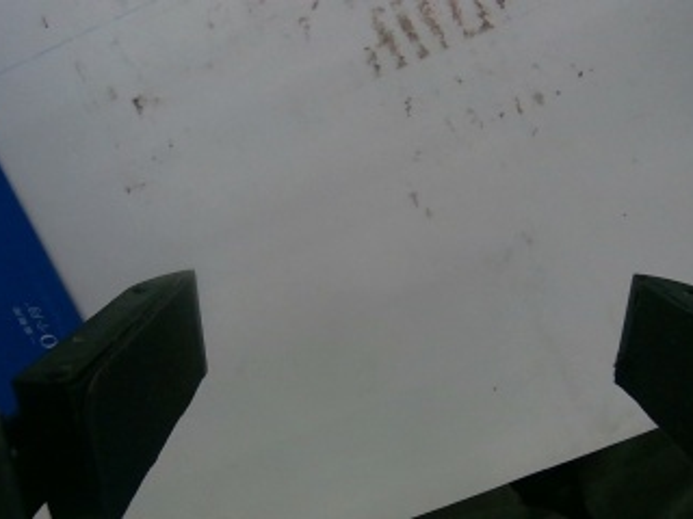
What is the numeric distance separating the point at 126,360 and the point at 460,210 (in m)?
0.191

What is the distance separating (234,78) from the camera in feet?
0.757

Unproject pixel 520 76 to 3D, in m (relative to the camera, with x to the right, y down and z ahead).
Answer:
(0.084, -0.089, 0.224)

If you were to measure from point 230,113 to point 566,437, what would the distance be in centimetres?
24.4

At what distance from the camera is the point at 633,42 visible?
0.719ft

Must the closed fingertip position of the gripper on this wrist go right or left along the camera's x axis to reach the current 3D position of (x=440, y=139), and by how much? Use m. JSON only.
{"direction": "right", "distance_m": 0.033}

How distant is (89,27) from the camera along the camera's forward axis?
0.757 feet

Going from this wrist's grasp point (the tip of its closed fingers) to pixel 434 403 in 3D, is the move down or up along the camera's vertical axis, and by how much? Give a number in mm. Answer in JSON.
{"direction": "down", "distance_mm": 69}

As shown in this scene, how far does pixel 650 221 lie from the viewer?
0.230 m

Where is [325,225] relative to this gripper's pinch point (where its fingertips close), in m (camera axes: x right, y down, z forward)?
(-0.024, -0.025, 0.125)

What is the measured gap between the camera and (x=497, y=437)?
250 mm

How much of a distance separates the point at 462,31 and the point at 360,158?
0.078 meters

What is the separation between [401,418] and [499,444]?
0.180ft

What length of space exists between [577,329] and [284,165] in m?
0.172

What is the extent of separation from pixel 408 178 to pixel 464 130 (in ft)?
0.117

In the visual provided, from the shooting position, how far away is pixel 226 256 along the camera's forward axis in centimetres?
24.3

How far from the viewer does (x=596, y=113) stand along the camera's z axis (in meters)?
0.224

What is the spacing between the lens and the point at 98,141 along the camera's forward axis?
238mm

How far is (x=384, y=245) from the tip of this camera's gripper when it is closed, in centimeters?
12.6

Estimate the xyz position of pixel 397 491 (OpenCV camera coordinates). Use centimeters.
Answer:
(2.8, 12.8, 25.7)

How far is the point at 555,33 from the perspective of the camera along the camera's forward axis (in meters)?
0.221

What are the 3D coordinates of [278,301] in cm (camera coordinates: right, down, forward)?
(-3.5, 2.2, 24.5)

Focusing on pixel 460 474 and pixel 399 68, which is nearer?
pixel 399 68

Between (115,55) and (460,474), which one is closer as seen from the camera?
(115,55)

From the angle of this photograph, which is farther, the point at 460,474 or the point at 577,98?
the point at 460,474
